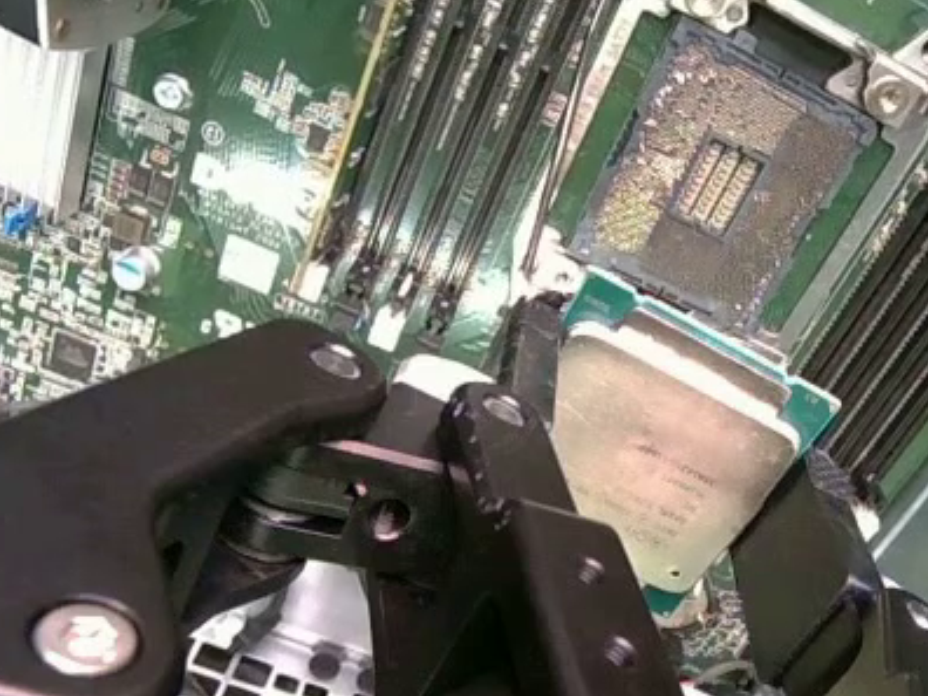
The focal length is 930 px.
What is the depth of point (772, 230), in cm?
22.2
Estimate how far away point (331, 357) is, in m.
0.107
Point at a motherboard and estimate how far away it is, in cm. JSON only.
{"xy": [275, 130], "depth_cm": 21.3}
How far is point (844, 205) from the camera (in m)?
0.220
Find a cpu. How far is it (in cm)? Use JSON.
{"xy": [666, 448], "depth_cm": 14.9}
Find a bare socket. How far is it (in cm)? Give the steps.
Location: (718, 162)
Opposite edges: (630, 137), (809, 224)
Size in pixels = √((809 − 630)² + (224 − 137)²) = 199 px
Physical size ≈ 4.7 cm
Depth = focal length × physical size / size in pixels = 930 × 4.7 / 199 = 22.0 cm
